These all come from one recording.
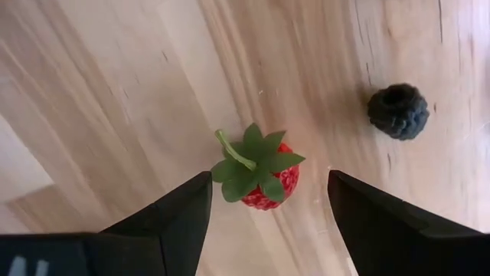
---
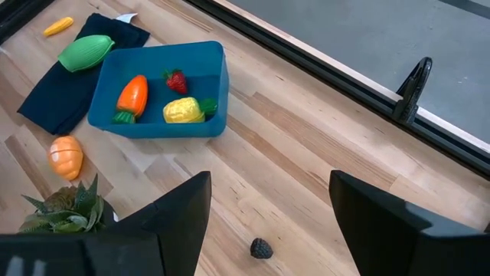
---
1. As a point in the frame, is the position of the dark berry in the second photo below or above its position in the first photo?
below
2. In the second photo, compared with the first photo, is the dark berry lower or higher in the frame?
lower
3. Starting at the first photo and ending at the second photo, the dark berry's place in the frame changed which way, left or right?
left
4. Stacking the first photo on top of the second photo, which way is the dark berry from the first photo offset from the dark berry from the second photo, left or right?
right
